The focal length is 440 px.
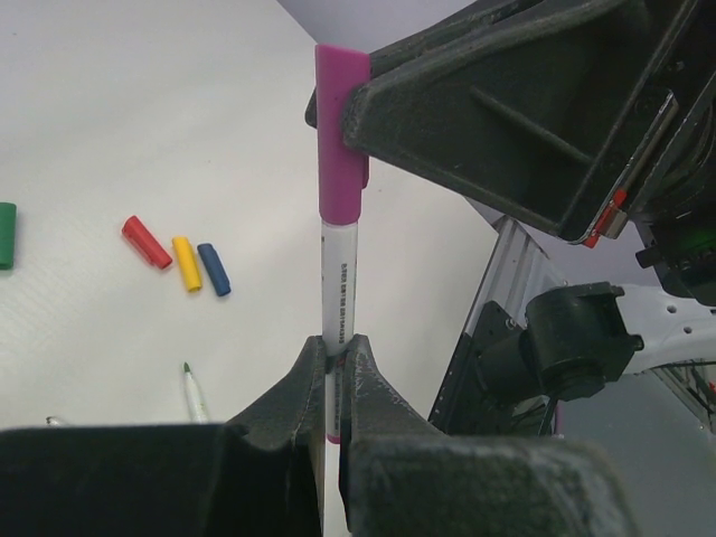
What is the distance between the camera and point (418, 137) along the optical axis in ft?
0.345

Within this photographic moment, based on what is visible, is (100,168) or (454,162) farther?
(100,168)

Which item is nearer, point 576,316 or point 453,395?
point 576,316

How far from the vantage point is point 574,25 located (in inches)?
4.22

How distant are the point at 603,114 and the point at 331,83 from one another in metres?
0.083

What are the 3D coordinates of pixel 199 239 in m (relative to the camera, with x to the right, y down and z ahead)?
(-0.128, -0.025, 0.339)

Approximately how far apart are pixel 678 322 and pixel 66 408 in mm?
425

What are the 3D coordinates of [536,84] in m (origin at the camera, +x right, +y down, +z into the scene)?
(0.046, -0.051, 0.116)

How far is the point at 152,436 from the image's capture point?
0.110ft

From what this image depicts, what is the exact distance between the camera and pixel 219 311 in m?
0.321

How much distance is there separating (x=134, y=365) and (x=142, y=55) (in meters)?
0.289

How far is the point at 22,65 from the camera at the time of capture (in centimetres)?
31.9

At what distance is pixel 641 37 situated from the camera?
0.117m

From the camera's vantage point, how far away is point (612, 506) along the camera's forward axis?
0.108 ft

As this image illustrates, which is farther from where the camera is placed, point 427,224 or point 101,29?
point 427,224

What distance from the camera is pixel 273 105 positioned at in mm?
467

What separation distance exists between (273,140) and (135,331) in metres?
0.244

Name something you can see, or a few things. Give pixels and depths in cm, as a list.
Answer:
- whole purple cap [338, 185]: 10.6 cm
- red cap [147, 242]: 30.4 cm
- green cap [7, 236]: 25.5 cm
- held pen [339, 281]: 12.2 cm
